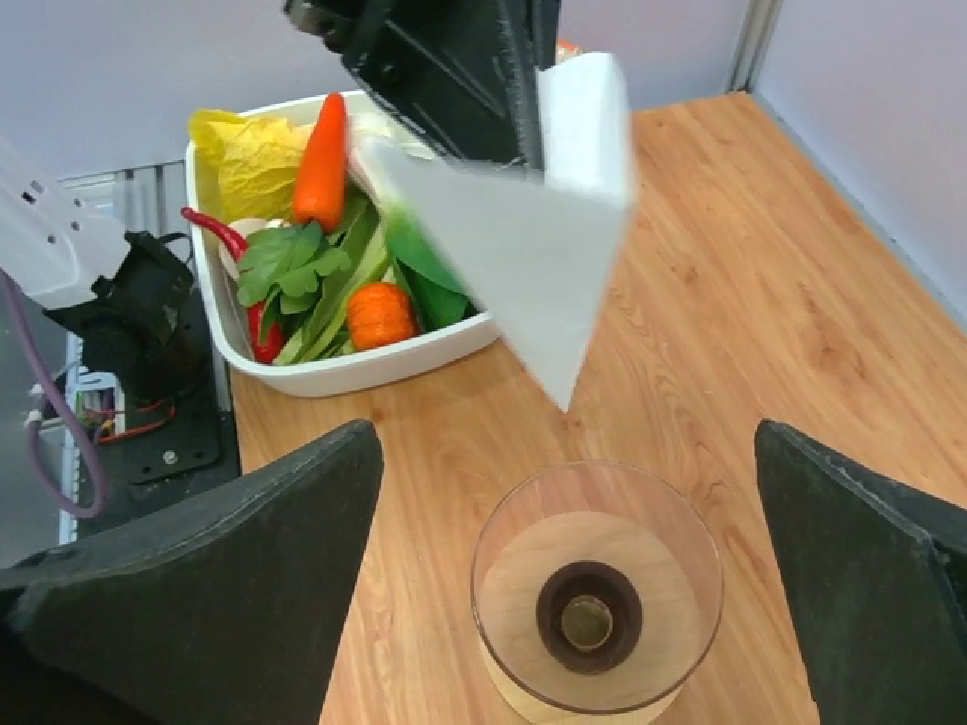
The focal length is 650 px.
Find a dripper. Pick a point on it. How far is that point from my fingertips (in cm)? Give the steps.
Where the fingertips would meet: pixel (547, 437), depth ~ 14.9 cm
Dripper: pixel (597, 588), depth ~ 36.7 cm
Ahead = object depth - fingertip depth = 36.7 - 14.9 = 21.8 cm
Right of the fingertips ~ 1.9 cm
Down from the fingertips ~ 11.2 cm
Total distance = sqrt(ahead**2 + right**2 + down**2) = sqrt(21.8**2 + 1.9**2 + 11.2**2) = 24.6 cm
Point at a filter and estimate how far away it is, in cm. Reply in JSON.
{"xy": [532, 251], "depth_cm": 15.7}
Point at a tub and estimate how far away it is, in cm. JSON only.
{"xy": [334, 372], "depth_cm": 51.5}
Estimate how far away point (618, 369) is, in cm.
62.0
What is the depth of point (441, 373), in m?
0.603
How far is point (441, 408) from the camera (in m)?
0.582
